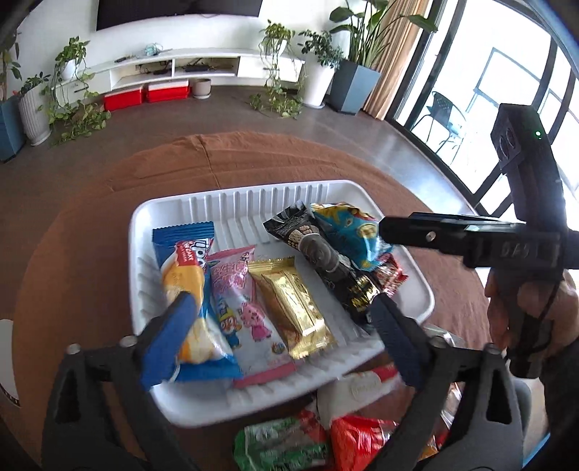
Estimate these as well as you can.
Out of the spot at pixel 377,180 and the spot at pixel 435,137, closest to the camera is the spot at pixel 377,180.
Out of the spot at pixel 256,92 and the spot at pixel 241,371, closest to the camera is the spot at pixel 241,371.
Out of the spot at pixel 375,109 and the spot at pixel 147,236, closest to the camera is the spot at pixel 147,236.
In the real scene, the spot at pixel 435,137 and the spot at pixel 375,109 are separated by 74.8 centimetres, point to point.
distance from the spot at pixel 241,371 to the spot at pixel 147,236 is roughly 15.4 centimetres
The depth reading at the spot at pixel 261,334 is 16.4 centimetres.
